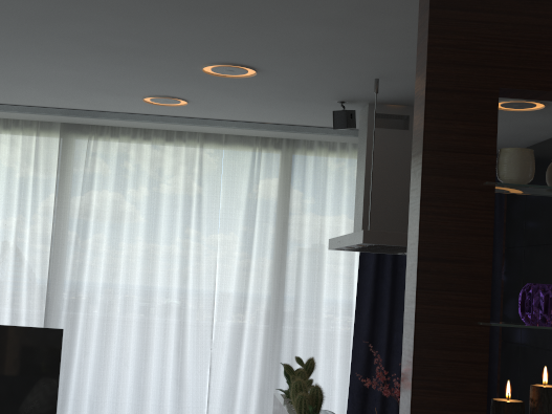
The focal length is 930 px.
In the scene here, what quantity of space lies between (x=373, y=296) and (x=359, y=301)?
10 centimetres

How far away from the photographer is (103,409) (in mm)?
6001

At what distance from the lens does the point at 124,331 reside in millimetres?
6028

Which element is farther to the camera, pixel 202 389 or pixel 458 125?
pixel 202 389

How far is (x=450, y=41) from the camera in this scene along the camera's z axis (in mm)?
2222

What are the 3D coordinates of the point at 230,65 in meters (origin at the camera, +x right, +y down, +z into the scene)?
(-0.20, -0.63, 4.09)

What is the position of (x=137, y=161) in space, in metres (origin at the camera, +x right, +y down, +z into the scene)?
(-0.92, -0.30, 6.12)

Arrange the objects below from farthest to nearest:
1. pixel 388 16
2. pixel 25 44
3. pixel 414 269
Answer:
1. pixel 25 44
2. pixel 388 16
3. pixel 414 269

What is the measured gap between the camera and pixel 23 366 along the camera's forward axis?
468cm

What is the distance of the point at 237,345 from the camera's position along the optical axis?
19.8 ft

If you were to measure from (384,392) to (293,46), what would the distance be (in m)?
1.78

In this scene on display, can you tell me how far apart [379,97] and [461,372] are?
2.66 metres

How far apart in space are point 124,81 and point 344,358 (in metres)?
2.55

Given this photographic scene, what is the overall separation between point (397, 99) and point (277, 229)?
178 centimetres

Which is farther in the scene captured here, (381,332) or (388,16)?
(381,332)

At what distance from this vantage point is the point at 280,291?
6120mm

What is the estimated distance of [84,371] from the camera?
6.00 m

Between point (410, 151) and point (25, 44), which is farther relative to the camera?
point (410, 151)

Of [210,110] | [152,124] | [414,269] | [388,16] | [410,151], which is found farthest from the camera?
[152,124]

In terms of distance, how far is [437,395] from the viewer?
2156mm

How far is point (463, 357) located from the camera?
2168mm

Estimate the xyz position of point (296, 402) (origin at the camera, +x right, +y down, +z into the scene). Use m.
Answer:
(0.10, 0.94, 4.48)

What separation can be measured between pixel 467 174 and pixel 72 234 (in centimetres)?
430
